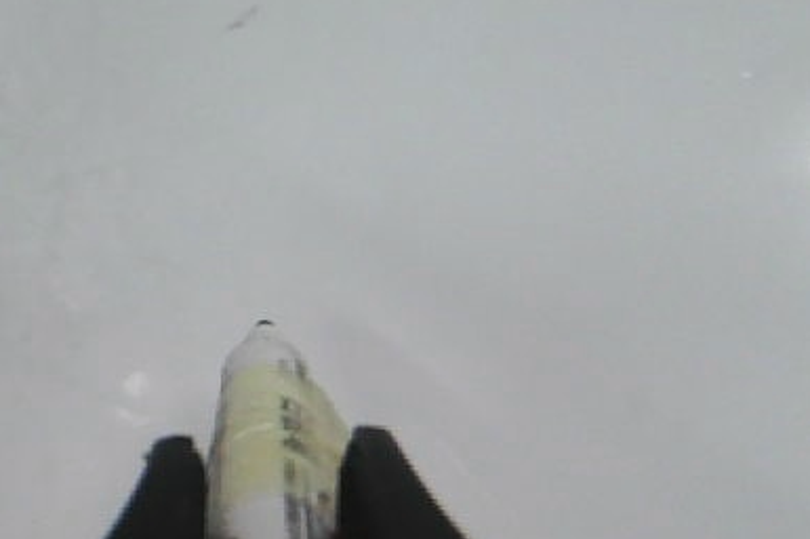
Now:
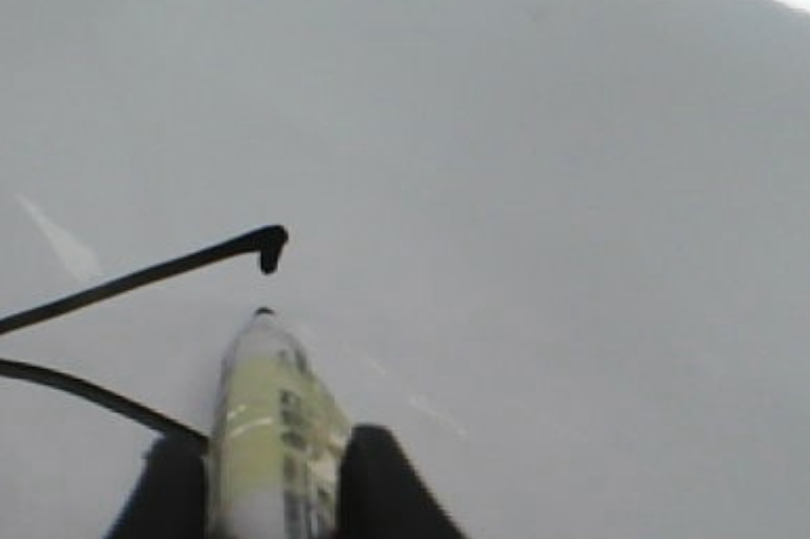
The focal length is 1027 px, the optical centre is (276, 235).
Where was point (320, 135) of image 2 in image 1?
[551, 167]
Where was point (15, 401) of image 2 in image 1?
hidden
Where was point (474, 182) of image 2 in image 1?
[691, 214]
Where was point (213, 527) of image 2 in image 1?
on the gripper
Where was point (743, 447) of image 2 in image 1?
out of view
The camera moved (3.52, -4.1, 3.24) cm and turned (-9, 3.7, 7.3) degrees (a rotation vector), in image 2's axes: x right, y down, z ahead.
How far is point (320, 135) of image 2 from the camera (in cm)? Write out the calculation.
Same point in image 1: (551, 167)
Lens distortion: small
Corrected for the turn = (551, 167) rotated by (9, -3.7, -7.3) degrees = (466, -26)
Parallax in y = -26 - 135 = -161 px
Pixels from centre = -26 - 235 = -261 px
Depth = (focal length * move down - pixels from centre * move ahead) / parallax = (1027 * (-4.1) - (-261) * 3.24) / (-161) = (-4210.7 - (-845.64)) / (-161) = -3365.06 / (-161) = 20.9 cm
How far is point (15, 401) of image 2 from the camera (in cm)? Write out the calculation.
Same point in image 1: hidden, so can't triangulate
Depth ~ 22.1 cm
